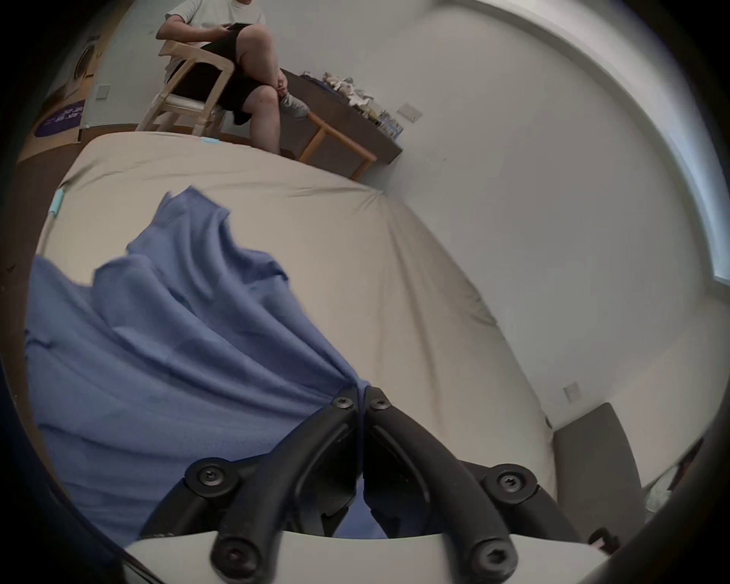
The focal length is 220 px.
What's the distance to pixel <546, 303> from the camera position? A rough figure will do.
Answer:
Pixel <546, 303> sits 98 cm from the camera.
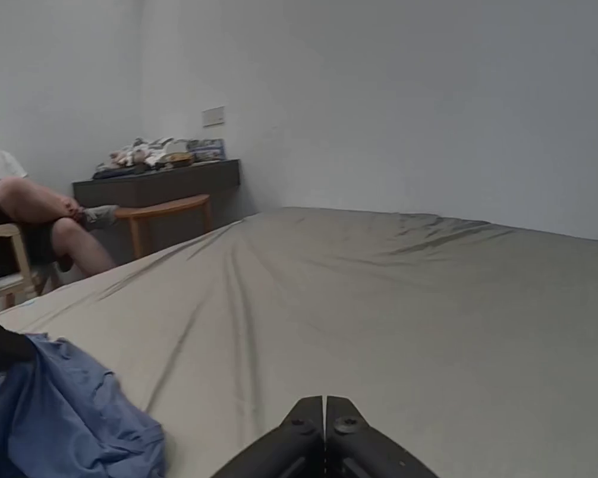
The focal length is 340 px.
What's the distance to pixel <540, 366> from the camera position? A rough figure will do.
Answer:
Pixel <540, 366> sits 39 cm from the camera.
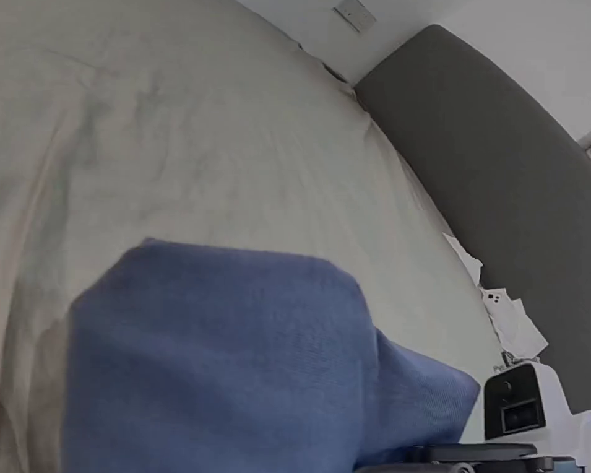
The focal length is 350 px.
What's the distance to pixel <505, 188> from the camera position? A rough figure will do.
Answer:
Pixel <505, 188> sits 94 cm from the camera.
